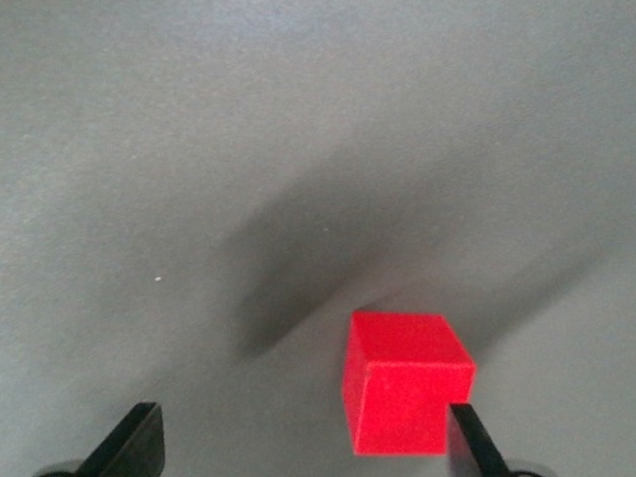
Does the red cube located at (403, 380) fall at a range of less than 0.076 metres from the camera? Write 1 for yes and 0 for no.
0
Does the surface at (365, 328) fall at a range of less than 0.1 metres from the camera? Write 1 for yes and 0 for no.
0
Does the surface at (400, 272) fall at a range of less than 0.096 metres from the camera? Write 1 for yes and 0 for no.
0
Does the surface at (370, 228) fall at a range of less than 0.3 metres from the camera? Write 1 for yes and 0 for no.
1
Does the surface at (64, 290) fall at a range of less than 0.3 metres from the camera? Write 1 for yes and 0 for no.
1
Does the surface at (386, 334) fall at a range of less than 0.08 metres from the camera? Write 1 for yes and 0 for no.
0
